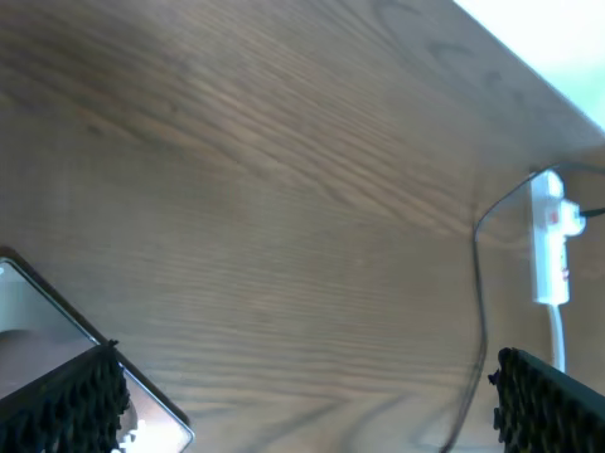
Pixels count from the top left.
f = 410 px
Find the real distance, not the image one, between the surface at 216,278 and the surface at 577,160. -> The distance is about 784 mm.
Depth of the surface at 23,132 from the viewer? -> The surface at 23,132 sits about 256 mm away.
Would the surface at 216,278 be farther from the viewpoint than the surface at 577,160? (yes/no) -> No
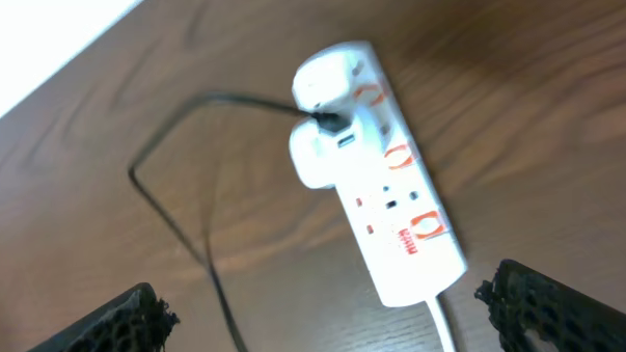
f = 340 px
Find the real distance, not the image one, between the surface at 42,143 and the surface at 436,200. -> The distance is about 534 mm.
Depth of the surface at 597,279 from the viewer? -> The surface at 597,279 sits about 220 mm away.
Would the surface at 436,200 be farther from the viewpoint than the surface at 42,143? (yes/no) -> No
